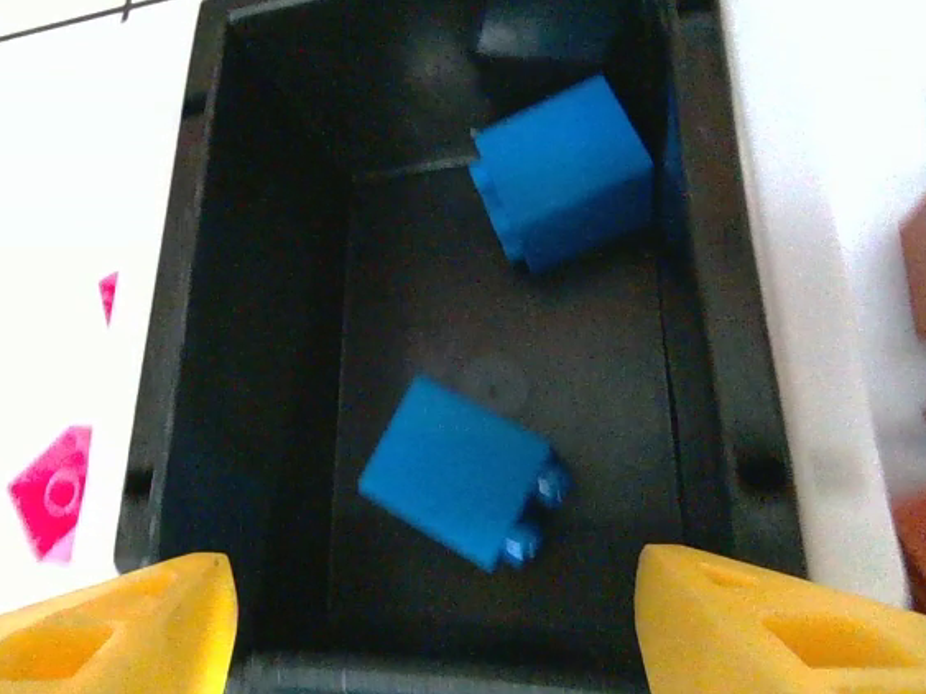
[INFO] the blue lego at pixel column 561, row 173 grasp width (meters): 0.04
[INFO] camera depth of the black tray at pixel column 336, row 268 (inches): 8
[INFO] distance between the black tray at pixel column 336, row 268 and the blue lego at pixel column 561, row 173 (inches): 3
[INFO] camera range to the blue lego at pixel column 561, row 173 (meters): 0.17
